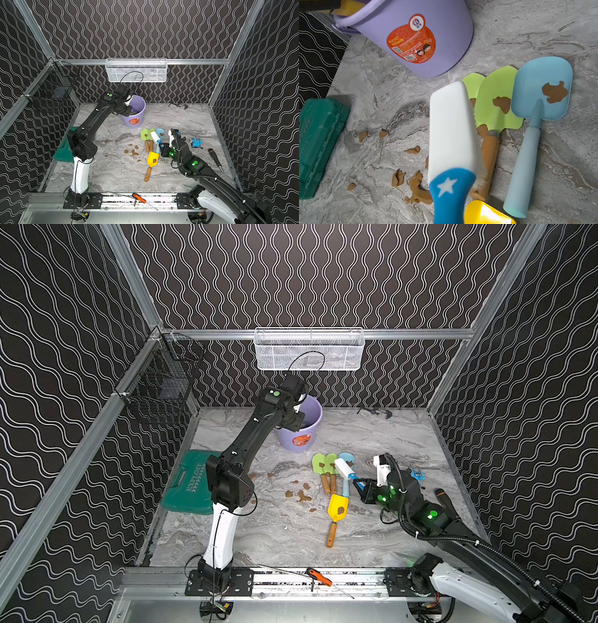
Taking the white brush seen at column 453, row 127 as the reference, point column 352, row 213 is farther away by 24.1 centimeters.
Point column 542, row 208 has a depth from the camera of 22.4 centimeters.
Of point column 399, row 44 and point column 451, row 99, the lower depth value goes to point column 451, row 99.
